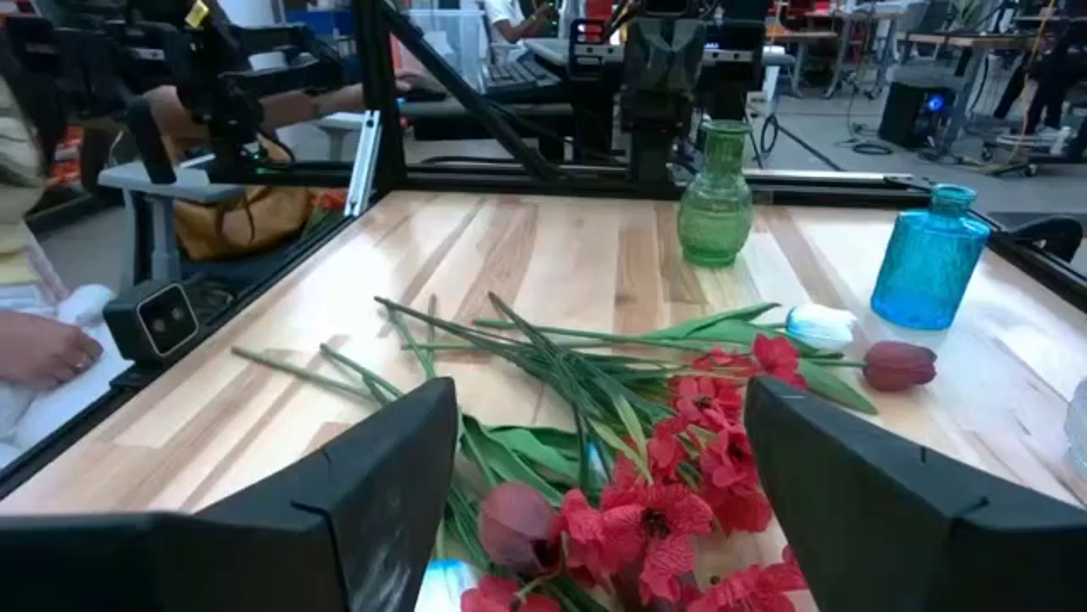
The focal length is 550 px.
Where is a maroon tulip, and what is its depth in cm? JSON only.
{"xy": [899, 361], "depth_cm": 36.1}
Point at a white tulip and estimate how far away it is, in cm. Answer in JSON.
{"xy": [819, 323], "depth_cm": 38.9}
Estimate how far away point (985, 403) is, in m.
0.356
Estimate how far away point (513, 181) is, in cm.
73.7
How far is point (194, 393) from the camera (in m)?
0.361
